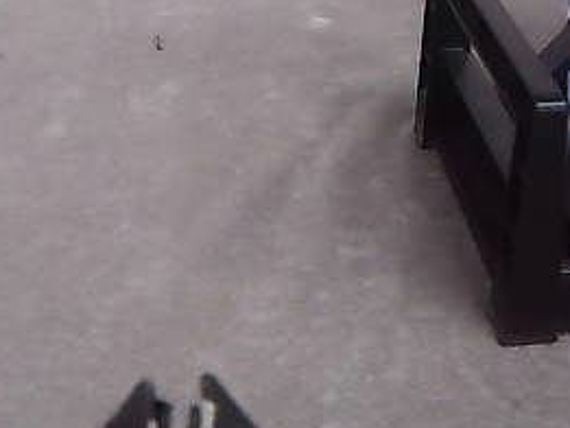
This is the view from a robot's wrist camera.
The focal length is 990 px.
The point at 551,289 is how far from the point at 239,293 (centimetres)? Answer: 9.3 centimetres.
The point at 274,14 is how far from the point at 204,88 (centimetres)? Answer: 7.9 centimetres.
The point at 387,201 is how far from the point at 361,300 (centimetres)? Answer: 5.4 centimetres.
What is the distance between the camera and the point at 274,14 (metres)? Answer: 0.482 metres.
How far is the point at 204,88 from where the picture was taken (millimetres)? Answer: 423 millimetres.
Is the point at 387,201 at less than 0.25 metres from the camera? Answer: No.
